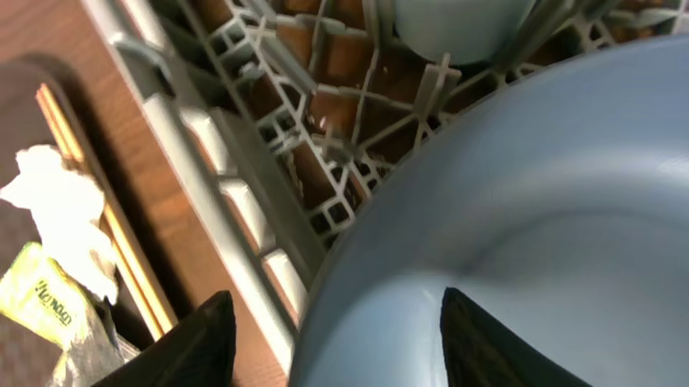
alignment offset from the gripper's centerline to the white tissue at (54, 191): 20.6 cm to the left, 3.1 cm down
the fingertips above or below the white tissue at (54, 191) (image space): below
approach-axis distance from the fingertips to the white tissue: 15.1 cm
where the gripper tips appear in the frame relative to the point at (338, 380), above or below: above
